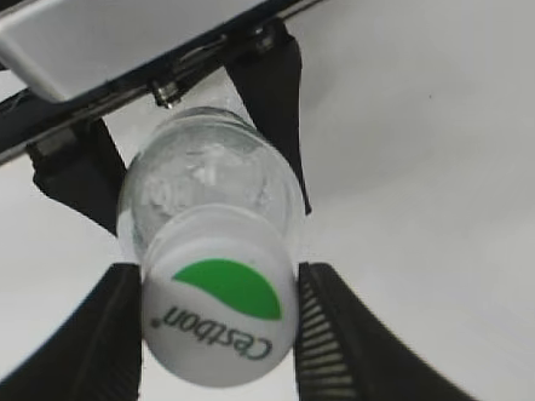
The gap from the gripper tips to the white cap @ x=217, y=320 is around 5 millimeters.
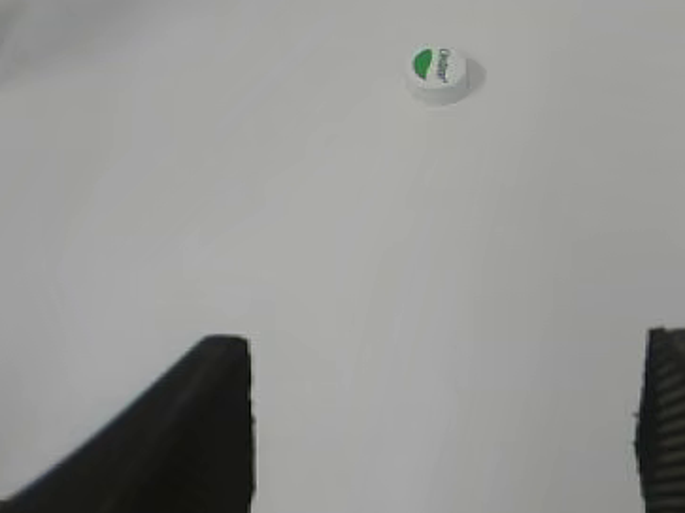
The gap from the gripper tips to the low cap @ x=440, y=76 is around 342 millimeters.
